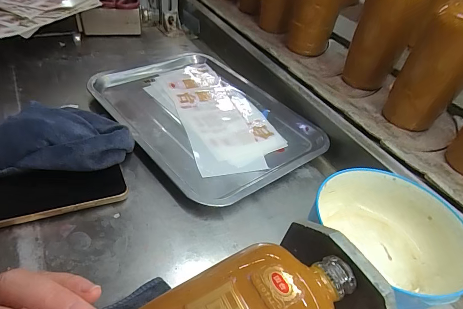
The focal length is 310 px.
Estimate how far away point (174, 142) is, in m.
0.495
